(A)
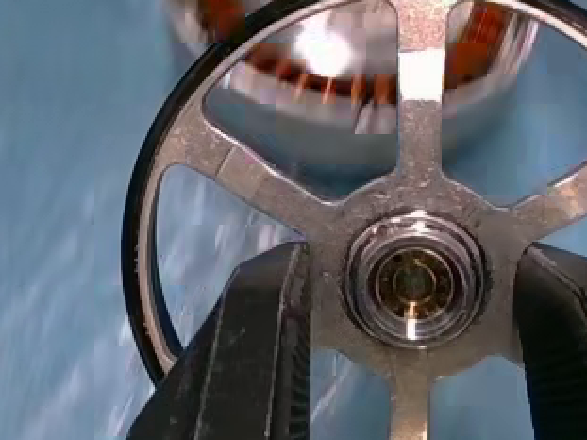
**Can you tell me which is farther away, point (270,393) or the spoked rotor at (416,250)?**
spoked rotor at (416,250)

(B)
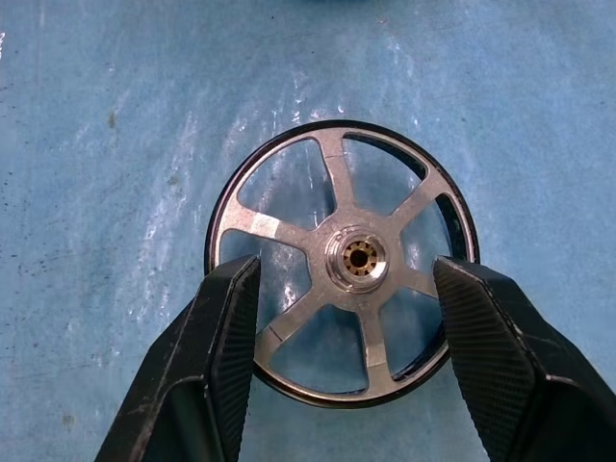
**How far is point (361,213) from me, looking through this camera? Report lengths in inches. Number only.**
4.0

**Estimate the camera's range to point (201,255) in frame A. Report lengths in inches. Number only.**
6.8

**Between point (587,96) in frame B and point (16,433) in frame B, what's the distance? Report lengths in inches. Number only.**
9.3

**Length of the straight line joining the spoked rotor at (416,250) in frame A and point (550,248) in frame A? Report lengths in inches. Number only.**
0.7

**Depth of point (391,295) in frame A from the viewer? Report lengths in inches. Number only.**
3.8

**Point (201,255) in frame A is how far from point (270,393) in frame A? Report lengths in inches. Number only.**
4.2

